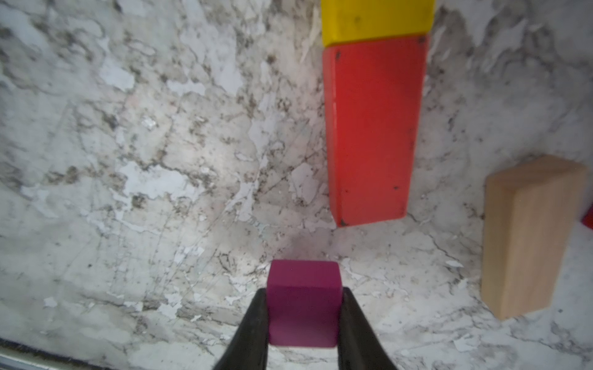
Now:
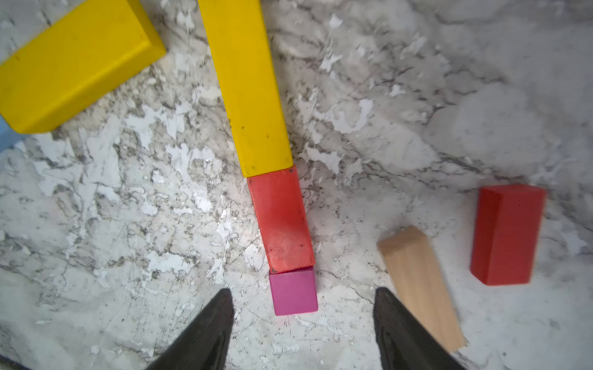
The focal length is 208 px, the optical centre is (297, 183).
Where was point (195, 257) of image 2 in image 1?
[207, 177]
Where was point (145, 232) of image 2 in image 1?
[112, 124]
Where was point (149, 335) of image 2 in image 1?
[134, 285]
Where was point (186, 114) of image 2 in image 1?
out of view
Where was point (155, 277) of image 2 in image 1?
[138, 206]
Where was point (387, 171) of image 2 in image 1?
[557, 54]
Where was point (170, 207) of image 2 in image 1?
[162, 77]
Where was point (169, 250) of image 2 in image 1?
[160, 161]
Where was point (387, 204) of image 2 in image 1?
[529, 115]
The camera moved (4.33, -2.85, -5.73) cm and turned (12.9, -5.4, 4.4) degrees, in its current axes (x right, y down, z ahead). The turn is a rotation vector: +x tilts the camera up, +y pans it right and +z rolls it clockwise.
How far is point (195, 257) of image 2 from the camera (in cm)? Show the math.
Match in image 1: (207, 177)
Lens distortion: small
With the camera's turn undone = (207, 177) rotated by (-12.9, 5.4, -4.4) degrees = (229, 230)
Parallax in x = 229 − 195 = 34 px
Pixels from centre = 229 − 297 = -68 px
Depth = (focal length × move right − pixels from centre × move ahead) / parallax = (208 × 4.33 − (-68) × (-5.73)) / 34 = (900.64 − 389.64) / 34 = 511 / 34 = 15.0 cm
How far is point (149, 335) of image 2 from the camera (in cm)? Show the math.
Match in image 1: (134, 285)
Lens distortion: small, but non-square pixels can throw off triangulation
Depth ≈ 16.1 cm
